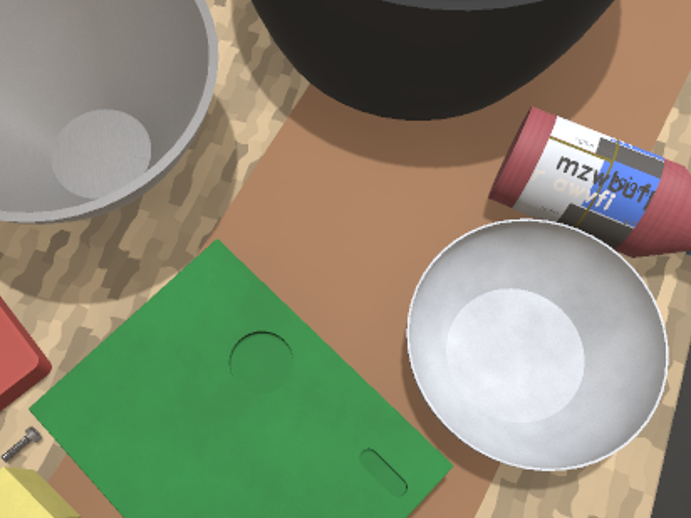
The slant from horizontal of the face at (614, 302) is 53 deg.
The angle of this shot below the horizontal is 69 deg.
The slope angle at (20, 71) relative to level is 58 deg.
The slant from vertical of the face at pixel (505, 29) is 2 deg.
